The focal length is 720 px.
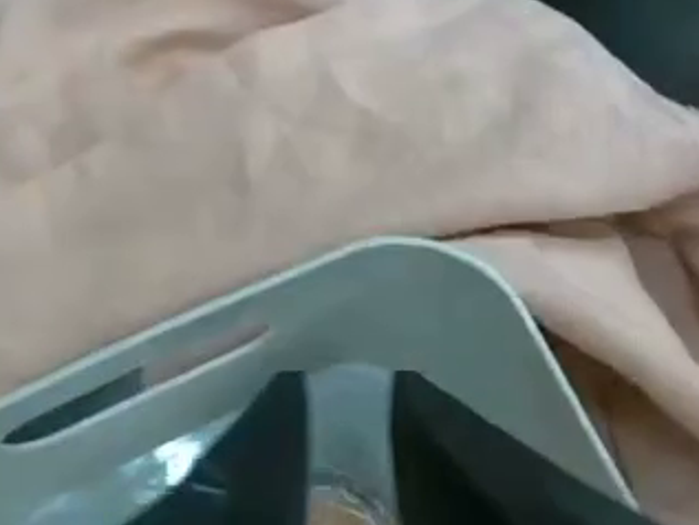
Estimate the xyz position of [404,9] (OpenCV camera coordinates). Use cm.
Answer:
(1.5, -6.9, 20.0)

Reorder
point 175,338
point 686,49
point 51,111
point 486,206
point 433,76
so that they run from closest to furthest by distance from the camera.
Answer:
1. point 175,338
2. point 486,206
3. point 433,76
4. point 51,111
5. point 686,49

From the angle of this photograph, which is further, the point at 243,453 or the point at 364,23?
the point at 364,23

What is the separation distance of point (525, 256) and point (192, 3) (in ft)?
0.397

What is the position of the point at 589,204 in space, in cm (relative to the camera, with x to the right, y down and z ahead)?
(5.2, -1.3, 16.0)

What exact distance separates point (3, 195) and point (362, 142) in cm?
10.7

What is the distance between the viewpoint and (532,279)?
14.9cm

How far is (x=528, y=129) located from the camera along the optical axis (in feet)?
0.553

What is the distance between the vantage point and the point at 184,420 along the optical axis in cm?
16.7

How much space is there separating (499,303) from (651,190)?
0.177 feet

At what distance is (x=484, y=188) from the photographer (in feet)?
0.530

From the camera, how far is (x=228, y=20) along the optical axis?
20.5cm

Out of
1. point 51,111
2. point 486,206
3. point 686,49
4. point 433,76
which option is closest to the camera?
point 486,206

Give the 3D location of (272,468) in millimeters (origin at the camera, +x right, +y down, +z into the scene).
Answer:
(-8, 21, 71)

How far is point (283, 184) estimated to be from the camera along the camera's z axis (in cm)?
17.8

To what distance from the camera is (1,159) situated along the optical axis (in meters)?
0.203

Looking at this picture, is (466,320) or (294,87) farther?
(294,87)

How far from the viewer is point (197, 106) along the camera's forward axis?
19.3 cm

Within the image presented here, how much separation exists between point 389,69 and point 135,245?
0.081 meters

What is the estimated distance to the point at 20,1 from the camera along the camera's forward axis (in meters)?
0.209

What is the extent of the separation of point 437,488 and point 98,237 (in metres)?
0.140

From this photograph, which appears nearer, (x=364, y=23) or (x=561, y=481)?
(x=561, y=481)

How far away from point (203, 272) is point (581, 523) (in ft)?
0.412
